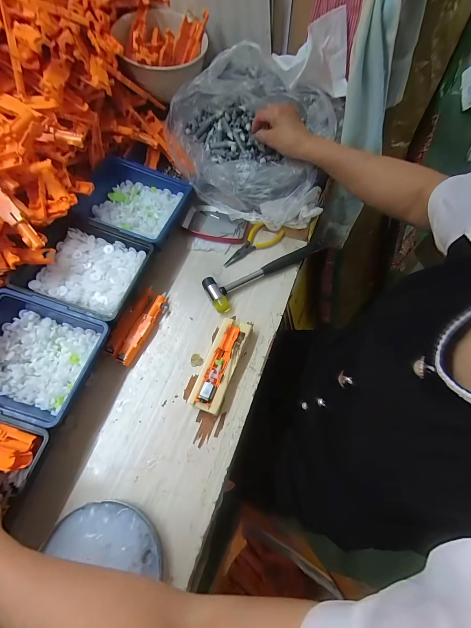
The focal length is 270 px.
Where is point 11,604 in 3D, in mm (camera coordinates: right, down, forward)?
(-162, 212, 195)

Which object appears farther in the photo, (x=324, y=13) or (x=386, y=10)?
(x=324, y=13)

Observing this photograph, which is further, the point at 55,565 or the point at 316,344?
the point at 316,344

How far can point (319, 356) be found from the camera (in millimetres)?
477

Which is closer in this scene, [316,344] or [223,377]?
[223,377]

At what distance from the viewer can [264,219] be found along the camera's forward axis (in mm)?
476

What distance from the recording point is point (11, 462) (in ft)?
0.988

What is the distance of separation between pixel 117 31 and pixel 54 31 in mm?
134

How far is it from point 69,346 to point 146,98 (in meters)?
0.467

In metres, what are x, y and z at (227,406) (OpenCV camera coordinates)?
(-0.010, 0.134, 0.384)

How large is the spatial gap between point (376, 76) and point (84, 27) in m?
0.476

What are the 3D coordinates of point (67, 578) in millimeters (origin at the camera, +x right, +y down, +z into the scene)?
(-132, 210, 212)

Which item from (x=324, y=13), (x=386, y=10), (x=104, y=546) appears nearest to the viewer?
(x=104, y=546)

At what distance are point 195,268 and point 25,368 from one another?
0.967 feet

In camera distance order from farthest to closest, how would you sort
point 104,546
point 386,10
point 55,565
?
point 386,10 → point 104,546 → point 55,565

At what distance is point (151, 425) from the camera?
0.376 meters

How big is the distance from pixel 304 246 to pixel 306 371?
228 mm

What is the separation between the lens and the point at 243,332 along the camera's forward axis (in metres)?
0.411

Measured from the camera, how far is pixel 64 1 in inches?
18.91

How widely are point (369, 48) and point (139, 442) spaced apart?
24.55 inches

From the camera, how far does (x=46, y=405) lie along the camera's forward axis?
0.363 meters

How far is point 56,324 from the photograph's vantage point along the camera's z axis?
1.345 ft

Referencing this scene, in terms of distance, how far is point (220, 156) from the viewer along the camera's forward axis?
0.498m
